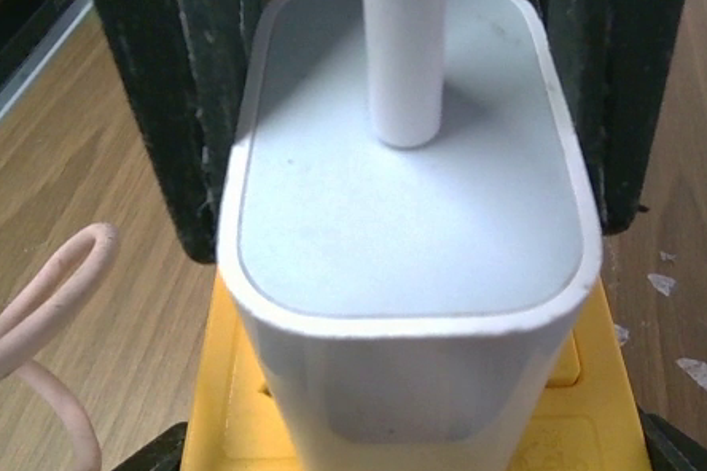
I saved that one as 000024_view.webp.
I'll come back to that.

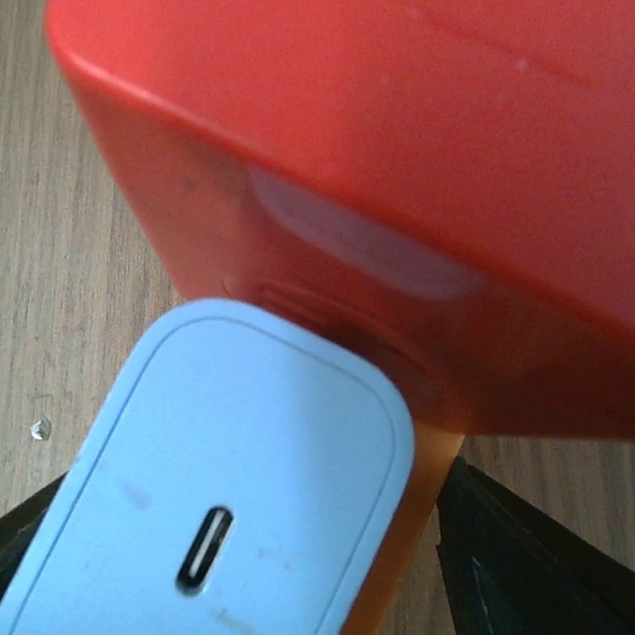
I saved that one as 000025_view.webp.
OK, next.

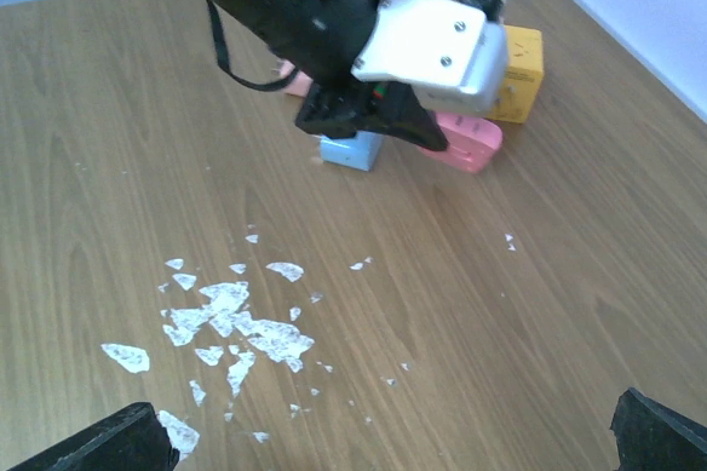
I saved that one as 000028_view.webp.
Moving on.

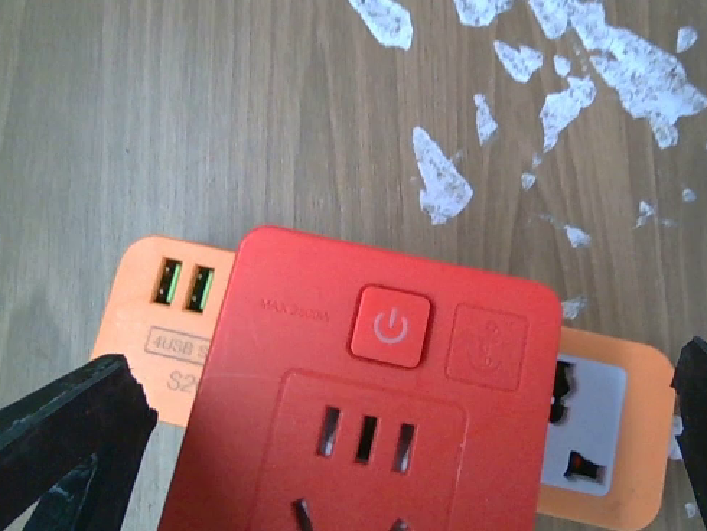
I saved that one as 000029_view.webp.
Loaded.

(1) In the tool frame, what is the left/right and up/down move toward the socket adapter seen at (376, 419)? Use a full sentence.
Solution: Relative to where the gripper currently aims, the socket adapter seen at (376, 419) lies 0.6 centimetres left and 0.4 centimetres down.
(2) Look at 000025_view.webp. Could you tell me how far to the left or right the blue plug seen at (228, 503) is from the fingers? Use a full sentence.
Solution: Centering the tool tip on the blue plug seen at (228, 503) calls for a sideways translation of 0.5 centimetres left.
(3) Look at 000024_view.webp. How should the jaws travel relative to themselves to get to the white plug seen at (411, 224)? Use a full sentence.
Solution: The gripper-frame move from the fingertips to the white plug seen at (411, 224) is 0.1 centimetres left, 5.4 centimetres up and 3.2 centimetres back.
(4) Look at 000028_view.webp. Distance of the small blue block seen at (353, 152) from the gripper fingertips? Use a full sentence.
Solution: Measured from the fingertips, the small blue block seen at (353, 152) is 31.5 centimetres away.
